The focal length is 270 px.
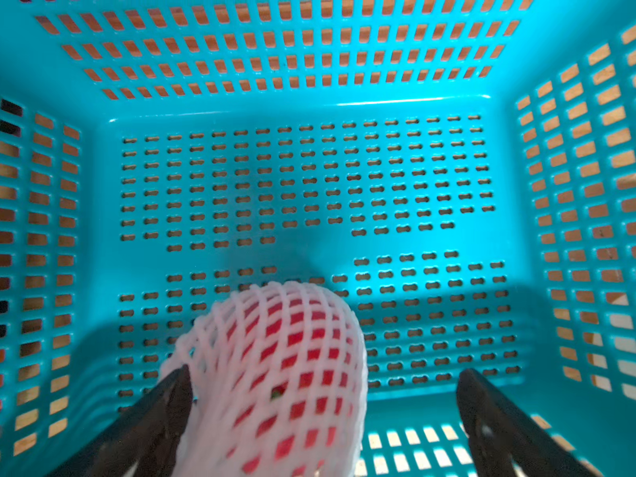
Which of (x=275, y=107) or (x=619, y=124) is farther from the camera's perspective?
(x=275, y=107)

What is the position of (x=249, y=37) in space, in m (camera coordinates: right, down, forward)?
(-0.037, -0.101, 0.142)

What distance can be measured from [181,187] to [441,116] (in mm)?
185

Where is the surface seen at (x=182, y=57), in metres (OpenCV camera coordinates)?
(-0.076, -0.095, 0.150)

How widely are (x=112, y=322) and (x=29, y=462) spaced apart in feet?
0.213

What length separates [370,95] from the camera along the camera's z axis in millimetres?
181

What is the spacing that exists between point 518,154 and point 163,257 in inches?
9.53

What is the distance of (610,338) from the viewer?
13.5 cm

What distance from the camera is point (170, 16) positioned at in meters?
0.130

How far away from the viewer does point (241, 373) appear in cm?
9.6

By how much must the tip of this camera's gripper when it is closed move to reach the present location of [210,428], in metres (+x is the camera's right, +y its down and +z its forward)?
(-0.037, 0.008, -0.011)

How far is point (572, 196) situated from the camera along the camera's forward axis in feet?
0.477

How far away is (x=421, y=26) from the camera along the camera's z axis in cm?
14.3

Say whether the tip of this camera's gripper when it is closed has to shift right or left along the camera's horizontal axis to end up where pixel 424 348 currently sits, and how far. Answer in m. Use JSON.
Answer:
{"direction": "right", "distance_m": 0.065}

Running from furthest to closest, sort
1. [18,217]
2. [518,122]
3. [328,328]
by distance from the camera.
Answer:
[518,122] > [18,217] > [328,328]

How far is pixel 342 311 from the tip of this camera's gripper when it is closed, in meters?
0.033

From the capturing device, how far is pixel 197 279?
0.587 ft

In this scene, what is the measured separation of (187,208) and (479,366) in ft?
0.696

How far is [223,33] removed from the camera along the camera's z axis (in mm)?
139

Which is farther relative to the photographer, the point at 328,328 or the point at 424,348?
the point at 424,348

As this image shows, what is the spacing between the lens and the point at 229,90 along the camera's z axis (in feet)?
0.569

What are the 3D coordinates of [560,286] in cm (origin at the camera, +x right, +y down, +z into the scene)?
(14.6, 2.7, 15.6)

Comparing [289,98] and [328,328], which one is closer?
[328,328]

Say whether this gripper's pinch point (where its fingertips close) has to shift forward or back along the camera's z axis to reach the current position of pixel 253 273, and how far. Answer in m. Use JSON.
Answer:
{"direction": "forward", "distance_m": 0.079}

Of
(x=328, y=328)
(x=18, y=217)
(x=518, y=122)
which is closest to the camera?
(x=328, y=328)

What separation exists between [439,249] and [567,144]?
8.9cm

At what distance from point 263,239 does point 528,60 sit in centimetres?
19.3
